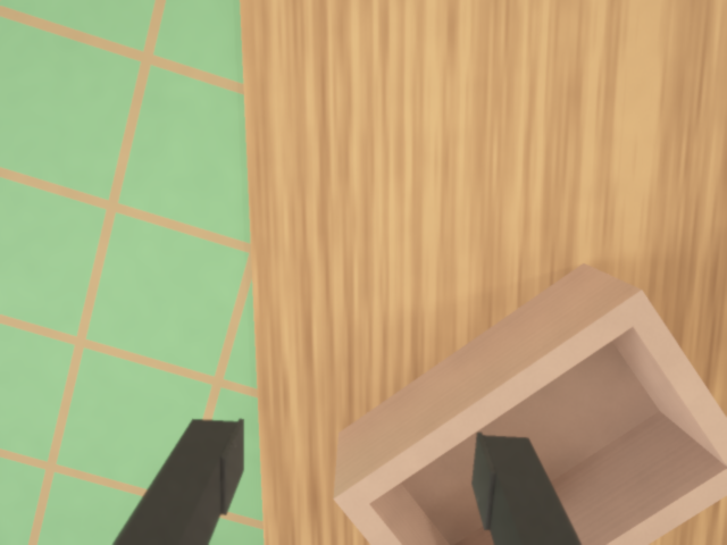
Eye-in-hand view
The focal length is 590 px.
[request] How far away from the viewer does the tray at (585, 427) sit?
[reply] 0.210 meters
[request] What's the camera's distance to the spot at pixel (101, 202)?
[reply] 0.199 meters
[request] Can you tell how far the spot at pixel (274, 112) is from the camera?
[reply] 0.192 meters
